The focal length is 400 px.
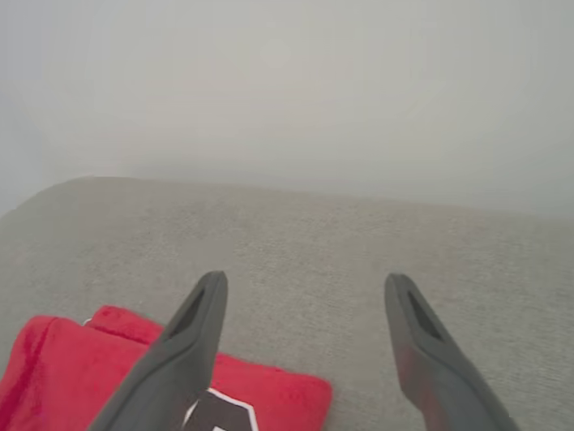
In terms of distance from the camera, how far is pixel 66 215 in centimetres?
55.5

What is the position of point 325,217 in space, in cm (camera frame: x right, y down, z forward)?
(3.8, 0.2, 39.9)

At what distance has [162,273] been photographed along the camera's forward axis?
38.8 cm

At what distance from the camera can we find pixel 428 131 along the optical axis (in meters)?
0.483

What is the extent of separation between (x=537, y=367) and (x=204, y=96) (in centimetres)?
53.6

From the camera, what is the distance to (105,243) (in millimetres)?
464

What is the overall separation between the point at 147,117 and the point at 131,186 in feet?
0.584

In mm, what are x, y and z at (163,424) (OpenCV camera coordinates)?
(-21, 35, 67)

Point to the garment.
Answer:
(58,402)

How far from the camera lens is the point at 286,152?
60.3 cm

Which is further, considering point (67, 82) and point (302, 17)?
point (67, 82)

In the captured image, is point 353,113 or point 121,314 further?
point 353,113

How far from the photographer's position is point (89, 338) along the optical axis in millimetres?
273

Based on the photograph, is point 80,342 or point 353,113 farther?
point 353,113

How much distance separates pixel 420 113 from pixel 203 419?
0.402 meters

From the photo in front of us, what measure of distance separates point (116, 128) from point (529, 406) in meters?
0.745

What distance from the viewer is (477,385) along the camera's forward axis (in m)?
0.072

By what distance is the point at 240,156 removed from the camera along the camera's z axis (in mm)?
655
